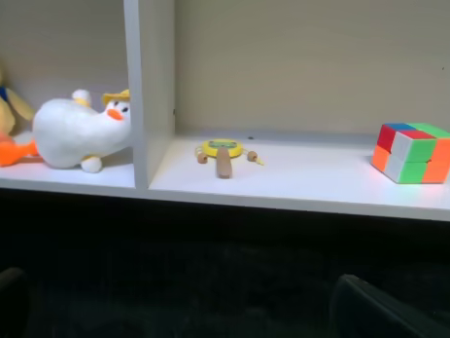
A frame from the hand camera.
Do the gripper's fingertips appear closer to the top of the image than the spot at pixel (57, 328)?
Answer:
Yes.
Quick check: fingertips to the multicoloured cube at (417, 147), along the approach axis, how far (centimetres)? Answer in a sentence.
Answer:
The gripper's remaining advance to be level with the multicoloured cube at (417, 147) is 22.5 cm.
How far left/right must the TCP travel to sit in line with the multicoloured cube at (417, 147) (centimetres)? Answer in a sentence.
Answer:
Lining my fingers up with the multicoloured cube at (417, 147) takes a sideways move of 22.9 cm right.
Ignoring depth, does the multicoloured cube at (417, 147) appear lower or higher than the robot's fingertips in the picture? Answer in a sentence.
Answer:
The multicoloured cube at (417, 147) is higher in the picture.
